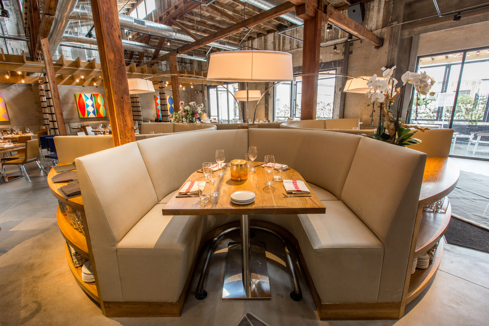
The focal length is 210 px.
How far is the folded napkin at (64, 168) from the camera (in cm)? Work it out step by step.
Endpoints: (55, 170), (75, 165)
True size: about 22.4 cm
Apparent size = sqrt((75 - 55)^2 + (170 - 165)^2) = 21 px
Distance = focal length * true size / apparent size = 210 * 22.4 / 21 = 224.0 cm
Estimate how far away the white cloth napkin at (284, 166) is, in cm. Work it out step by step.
Endpoints: (260, 164), (289, 168)
True size: about 24.5 cm
Apparent size = sqrt((289 - 260)^2 + (168 - 164)^2) = 29 px
Distance = focal length * true size / apparent size = 210 * 24.5 / 29 = 177.4 cm
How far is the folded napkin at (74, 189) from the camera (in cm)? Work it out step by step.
Endpoints: (57, 190), (79, 184)
True size: about 16.0 cm
Apparent size = sqrt((79 - 57)^2 + (190 - 184)^2) = 23 px
Distance = focal length * true size / apparent size = 210 * 16.0 / 23 = 146.1 cm
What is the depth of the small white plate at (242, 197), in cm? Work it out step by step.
Endpoints: (230, 197), (255, 197)
True size: about 14.3 cm
Apparent size = 255 - 230 = 25 px
Distance = focal length * true size / apparent size = 210 * 14.3 / 25 = 120.1 cm
